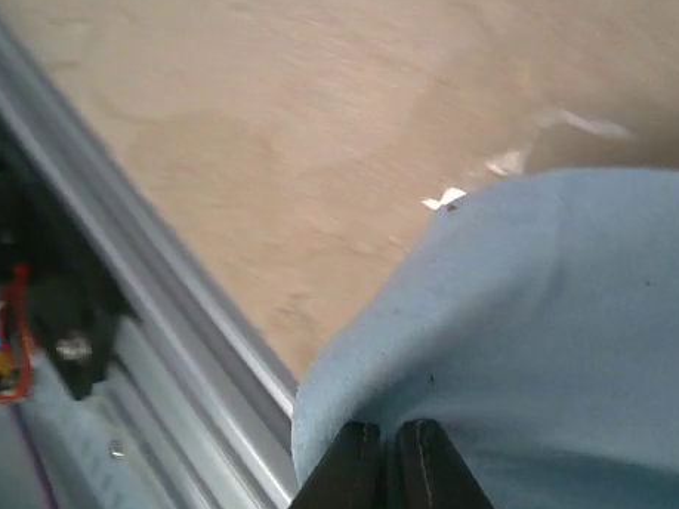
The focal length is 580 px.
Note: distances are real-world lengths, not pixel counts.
1. I'm wondering how far the point at <108, 58> is from the point at <647, 185>. Round it.
Around 8 in.
2. Please estimate how far the point at <460, 139> lies from the point at <672, 199>. Round it.
Close to 2 in.
3. Camera-to-point at <672, 199> range? Round it.
The depth is 4 in.
4. How far off is the point at <355, 432> from whoever took this picture? Round it.
It's 3 in away.
5. Could you estimate how far the point at <647, 172> is from the camera? Round it.
About 4 in from the camera.
